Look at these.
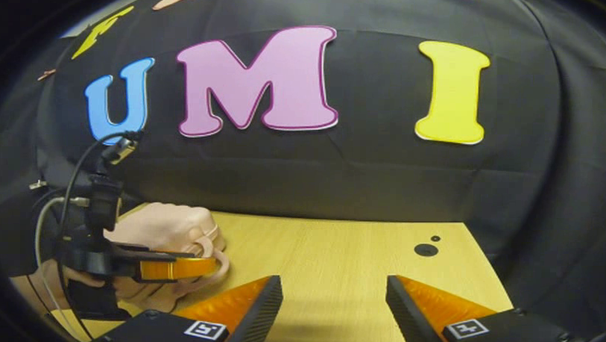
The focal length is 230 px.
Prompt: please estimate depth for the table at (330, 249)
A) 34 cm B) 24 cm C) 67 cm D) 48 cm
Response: D) 48 cm

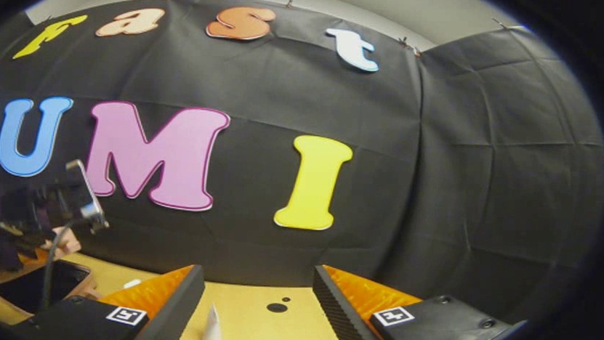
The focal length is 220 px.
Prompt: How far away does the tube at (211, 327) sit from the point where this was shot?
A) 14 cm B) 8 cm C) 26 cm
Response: C) 26 cm

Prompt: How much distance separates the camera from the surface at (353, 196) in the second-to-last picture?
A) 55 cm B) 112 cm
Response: A) 55 cm

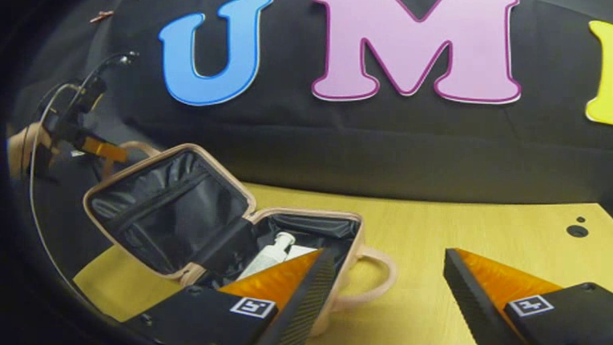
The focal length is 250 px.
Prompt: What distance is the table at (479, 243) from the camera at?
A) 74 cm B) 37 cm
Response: B) 37 cm

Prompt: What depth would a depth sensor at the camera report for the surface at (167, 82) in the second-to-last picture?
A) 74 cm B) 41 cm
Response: B) 41 cm

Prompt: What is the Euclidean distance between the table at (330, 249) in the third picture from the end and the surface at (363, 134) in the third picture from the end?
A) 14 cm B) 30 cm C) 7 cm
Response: B) 30 cm

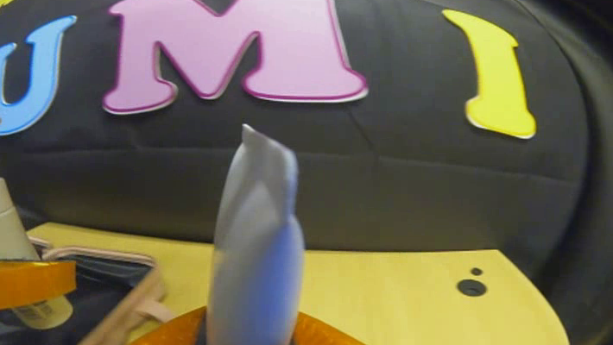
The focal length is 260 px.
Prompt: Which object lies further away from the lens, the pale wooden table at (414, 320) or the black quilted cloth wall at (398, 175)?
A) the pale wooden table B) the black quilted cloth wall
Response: B) the black quilted cloth wall

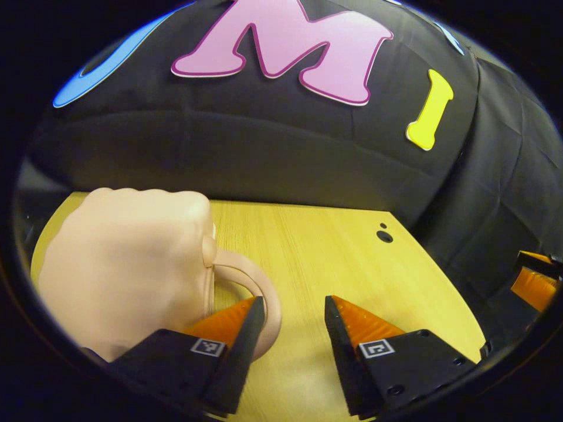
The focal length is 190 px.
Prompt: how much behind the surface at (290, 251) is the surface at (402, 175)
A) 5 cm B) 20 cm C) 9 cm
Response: C) 9 cm

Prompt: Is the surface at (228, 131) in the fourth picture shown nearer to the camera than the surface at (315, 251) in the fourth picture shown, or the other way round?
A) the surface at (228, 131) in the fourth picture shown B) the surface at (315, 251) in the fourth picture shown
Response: A) the surface at (228, 131) in the fourth picture shown

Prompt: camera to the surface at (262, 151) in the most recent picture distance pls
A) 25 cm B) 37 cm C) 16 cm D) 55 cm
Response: B) 37 cm

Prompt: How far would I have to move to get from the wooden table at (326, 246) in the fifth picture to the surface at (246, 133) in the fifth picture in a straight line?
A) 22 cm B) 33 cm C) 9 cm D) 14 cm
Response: B) 33 cm

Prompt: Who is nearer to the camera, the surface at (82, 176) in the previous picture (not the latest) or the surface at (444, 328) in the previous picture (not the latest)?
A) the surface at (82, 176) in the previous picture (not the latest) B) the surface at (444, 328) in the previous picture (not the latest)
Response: B) the surface at (444, 328) in the previous picture (not the latest)

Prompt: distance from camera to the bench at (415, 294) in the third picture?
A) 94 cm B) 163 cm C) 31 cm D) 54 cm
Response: C) 31 cm

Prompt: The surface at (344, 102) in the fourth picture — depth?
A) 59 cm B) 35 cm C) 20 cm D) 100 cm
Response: B) 35 cm

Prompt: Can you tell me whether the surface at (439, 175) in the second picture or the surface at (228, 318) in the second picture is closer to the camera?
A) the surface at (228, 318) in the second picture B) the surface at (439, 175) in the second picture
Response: A) the surface at (228, 318) in the second picture

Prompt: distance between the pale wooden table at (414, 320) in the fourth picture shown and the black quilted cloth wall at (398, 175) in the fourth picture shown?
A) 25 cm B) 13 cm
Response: A) 25 cm

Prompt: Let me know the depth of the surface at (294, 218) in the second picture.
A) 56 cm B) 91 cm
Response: A) 56 cm

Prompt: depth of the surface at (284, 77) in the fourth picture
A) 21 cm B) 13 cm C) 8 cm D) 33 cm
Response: D) 33 cm

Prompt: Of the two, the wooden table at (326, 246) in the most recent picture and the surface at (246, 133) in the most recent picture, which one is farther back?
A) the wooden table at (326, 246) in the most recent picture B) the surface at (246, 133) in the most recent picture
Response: A) the wooden table at (326, 246) in the most recent picture

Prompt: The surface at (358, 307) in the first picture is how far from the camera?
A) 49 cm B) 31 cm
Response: B) 31 cm

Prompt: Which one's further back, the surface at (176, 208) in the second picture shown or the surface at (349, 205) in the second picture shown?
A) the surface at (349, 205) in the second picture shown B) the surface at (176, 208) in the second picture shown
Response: A) the surface at (349, 205) in the second picture shown

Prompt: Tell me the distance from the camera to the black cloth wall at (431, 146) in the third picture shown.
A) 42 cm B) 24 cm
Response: A) 42 cm

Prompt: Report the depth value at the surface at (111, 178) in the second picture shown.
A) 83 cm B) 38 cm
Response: B) 38 cm

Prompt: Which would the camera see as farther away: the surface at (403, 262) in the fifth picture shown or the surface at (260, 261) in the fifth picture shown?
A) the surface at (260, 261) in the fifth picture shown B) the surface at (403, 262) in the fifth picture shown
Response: B) the surface at (403, 262) in the fifth picture shown

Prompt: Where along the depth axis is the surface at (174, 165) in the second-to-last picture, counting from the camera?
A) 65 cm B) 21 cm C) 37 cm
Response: C) 37 cm

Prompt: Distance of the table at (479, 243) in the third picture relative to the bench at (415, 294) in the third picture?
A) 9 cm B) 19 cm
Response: B) 19 cm

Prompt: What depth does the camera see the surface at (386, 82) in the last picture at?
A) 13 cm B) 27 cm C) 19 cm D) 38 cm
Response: B) 27 cm

